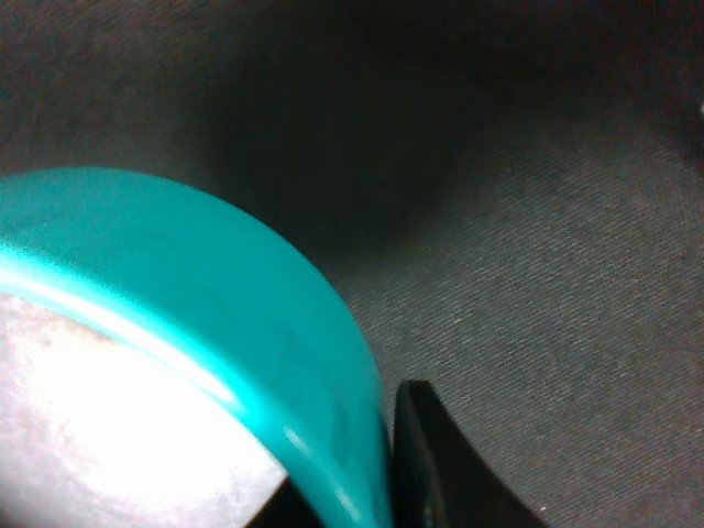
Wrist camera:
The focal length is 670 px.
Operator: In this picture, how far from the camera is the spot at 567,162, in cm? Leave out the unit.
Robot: 25.4
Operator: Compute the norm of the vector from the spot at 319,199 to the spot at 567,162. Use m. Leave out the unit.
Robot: 0.095
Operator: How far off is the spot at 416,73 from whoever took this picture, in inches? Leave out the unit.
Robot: 9.7
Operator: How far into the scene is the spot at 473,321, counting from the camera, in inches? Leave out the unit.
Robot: 10.6
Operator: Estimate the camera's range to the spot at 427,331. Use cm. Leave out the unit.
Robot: 26.9
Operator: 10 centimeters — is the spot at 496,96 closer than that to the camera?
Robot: no
